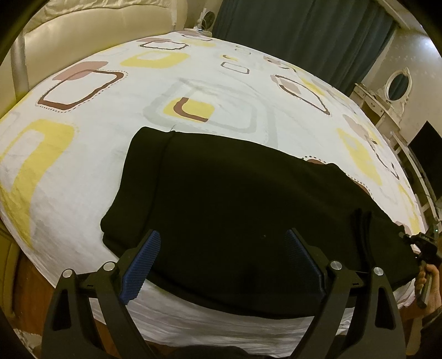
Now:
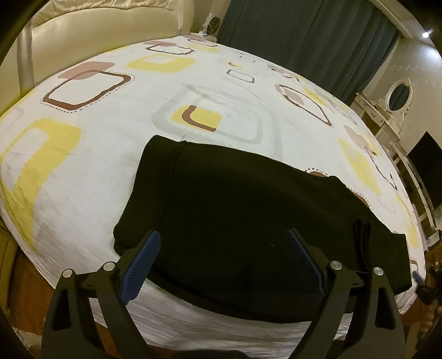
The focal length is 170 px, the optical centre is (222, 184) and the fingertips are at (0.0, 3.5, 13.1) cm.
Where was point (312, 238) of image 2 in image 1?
[311, 234]
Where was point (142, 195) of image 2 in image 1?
[130, 188]
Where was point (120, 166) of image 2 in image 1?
[112, 161]
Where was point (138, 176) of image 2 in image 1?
[126, 169]
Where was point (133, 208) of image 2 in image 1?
[121, 201]
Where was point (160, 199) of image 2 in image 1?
[147, 191]
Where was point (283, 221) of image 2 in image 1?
[281, 216]
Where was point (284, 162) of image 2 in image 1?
[279, 149]
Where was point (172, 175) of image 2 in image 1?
[158, 165]
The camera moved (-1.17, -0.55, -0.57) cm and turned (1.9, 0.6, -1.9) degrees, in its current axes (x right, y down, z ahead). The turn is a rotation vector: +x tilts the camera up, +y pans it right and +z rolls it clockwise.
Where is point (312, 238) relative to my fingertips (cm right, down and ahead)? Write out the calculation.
In image 1: (311, 234)
Lens distortion: too large to triangulate
Depth ≈ 16.2 cm
Right of the camera ≈ 10.0 cm
Down from the camera ≈ 6.0 cm
Offset = (right, down, depth) - fingertips = (10.0, 6.0, 16.2) - (0.0, 3.5, 13.1) = (10.0, 2.5, 3.1) cm
If I closed now, would that point be between the fingertips? no
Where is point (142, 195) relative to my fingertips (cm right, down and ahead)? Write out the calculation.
In image 1: (130, 188)
Lens distortion: too large to triangulate
Depth ≈ 15.1 cm
Right of the camera ≈ -7.8 cm
Down from the camera ≈ 1.0 cm
Offset = (right, down, depth) - fingertips = (-7.8, 1.0, 15.1) - (0.0, 3.5, 13.1) = (-7.8, -2.5, 2.0) cm
If I closed now, would that point be between the fingertips? no
